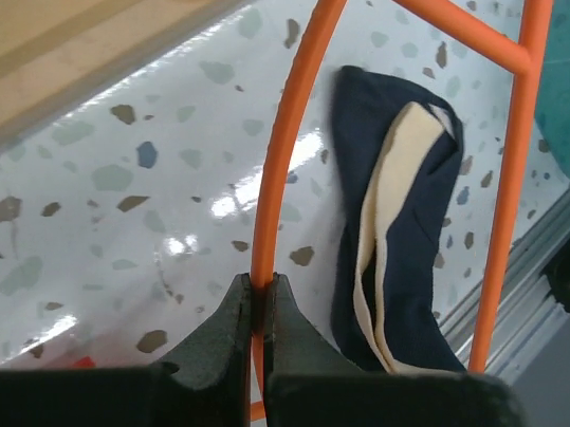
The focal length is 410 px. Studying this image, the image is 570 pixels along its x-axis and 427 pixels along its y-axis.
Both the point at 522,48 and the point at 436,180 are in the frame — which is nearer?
the point at 522,48

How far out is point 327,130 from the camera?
29.4 cm

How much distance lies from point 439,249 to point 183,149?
234 mm

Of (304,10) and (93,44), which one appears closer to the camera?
(93,44)

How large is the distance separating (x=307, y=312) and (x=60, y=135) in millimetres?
200

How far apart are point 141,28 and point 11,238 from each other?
133 millimetres

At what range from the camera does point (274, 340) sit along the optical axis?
0.284 ft

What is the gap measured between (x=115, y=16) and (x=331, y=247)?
204 millimetres

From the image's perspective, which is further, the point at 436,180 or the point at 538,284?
the point at 538,284

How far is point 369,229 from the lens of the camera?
0.309 meters

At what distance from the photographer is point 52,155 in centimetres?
22.4

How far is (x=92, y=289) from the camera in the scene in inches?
9.57

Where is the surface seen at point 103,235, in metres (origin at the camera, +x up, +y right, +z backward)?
(-0.013, -0.106, -0.241)

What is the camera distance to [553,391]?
1.503 feet

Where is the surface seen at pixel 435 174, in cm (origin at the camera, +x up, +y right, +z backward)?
(3.1, 12.0, -32.7)

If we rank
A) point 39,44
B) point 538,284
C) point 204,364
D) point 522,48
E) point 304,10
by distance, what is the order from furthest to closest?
point 538,284 > point 304,10 > point 39,44 > point 522,48 > point 204,364

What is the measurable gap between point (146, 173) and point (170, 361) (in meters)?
0.189

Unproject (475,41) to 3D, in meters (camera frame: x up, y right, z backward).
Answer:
(0.048, 0.053, -0.113)

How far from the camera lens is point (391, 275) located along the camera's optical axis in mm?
326

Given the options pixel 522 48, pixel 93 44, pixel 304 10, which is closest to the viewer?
pixel 522 48

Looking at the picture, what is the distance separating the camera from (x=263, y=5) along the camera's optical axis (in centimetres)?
26.2

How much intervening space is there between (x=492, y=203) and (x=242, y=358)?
14.32 inches

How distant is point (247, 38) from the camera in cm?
26.0
